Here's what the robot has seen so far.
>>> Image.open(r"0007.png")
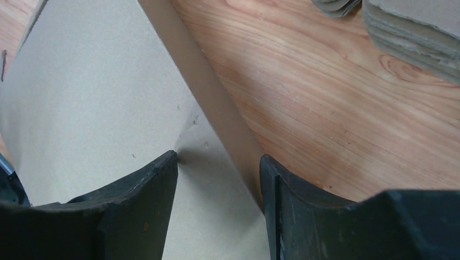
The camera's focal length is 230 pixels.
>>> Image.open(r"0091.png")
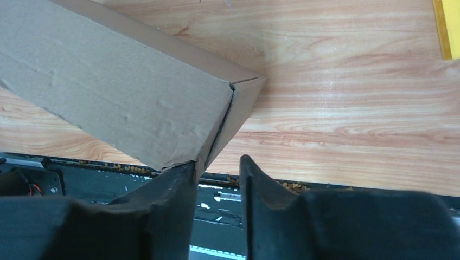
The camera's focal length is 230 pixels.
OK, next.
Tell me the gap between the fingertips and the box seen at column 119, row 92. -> 7.0 centimetres
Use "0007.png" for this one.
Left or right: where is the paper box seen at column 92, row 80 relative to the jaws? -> left
